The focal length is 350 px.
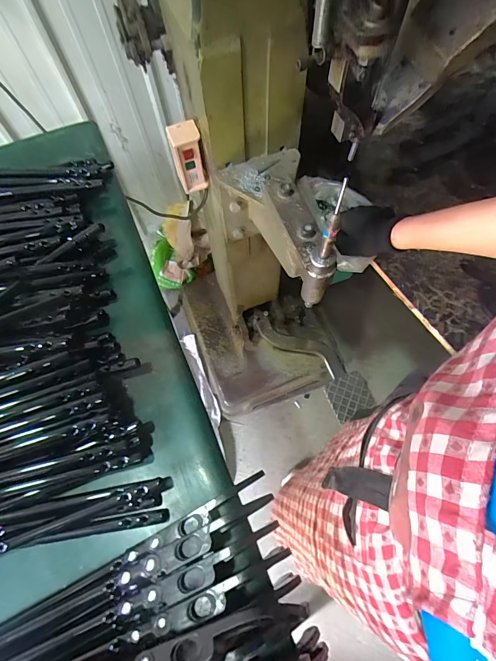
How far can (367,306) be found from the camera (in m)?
1.239

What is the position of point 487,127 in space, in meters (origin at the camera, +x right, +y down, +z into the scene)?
(0.455, -0.386, 0.673)

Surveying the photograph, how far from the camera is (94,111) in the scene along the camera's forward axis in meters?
1.006

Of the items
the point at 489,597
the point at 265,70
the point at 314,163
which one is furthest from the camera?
the point at 314,163

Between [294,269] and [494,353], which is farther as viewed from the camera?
[294,269]

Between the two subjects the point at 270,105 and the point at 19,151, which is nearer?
the point at 270,105

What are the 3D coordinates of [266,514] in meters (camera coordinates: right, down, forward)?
(0.057, 0.572, 1.101)

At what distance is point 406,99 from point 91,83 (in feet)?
3.233

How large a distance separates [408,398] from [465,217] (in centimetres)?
22.7

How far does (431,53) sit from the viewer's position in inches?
9.64

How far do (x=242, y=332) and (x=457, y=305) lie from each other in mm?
695

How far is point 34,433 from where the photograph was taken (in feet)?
1.399

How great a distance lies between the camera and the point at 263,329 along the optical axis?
116.3cm

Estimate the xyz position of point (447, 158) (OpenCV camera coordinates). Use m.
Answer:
(0.390, -0.335, 0.691)

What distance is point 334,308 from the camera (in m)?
1.242

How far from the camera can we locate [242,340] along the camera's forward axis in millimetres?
1185

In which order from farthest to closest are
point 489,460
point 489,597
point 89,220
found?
1. point 89,220
2. point 489,460
3. point 489,597

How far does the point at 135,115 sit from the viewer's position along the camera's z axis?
1.048 meters

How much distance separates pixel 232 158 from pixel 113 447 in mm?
473

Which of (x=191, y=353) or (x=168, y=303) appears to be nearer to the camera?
(x=191, y=353)

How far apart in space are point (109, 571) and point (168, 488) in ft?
0.351

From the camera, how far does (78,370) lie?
0.456 metres

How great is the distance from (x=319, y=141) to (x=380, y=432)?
487 mm
